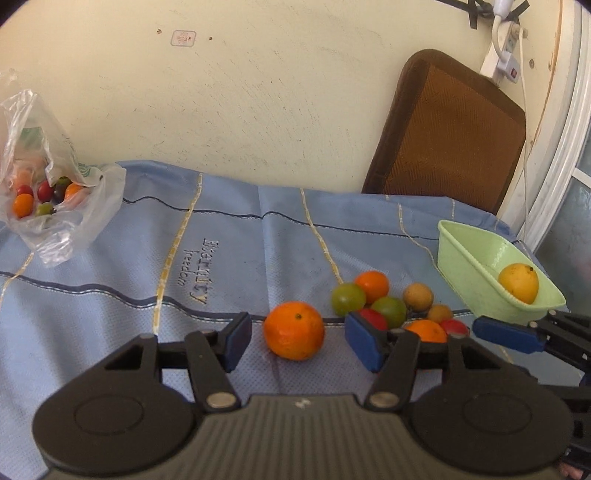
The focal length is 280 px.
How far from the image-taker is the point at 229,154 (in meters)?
0.381

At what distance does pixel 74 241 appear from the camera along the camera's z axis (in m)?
0.136

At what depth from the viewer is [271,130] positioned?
0.372 meters

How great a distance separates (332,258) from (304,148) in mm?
204

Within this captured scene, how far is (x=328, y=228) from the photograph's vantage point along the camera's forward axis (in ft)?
1.135

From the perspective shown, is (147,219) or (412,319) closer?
(412,319)

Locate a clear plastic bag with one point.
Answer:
(56, 191)

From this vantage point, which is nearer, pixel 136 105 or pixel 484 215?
pixel 136 105

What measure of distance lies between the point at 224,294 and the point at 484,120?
0.521 meters

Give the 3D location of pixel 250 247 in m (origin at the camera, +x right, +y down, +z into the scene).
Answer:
(-0.050, -0.006, 0.267)

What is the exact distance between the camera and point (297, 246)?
0.288 metres

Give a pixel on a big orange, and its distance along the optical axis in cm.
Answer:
[294,329], 13.7 cm

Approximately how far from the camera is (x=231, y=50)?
28.7 cm

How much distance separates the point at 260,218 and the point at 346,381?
21.5 centimetres

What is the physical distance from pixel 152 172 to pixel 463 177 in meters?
0.547

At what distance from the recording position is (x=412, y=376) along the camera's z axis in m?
0.067

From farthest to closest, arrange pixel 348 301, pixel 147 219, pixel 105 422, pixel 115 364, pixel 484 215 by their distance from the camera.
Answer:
pixel 484 215
pixel 147 219
pixel 348 301
pixel 115 364
pixel 105 422

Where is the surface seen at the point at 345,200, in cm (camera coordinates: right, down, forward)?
(6.6, -8.1, 41.2)

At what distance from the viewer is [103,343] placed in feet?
0.430
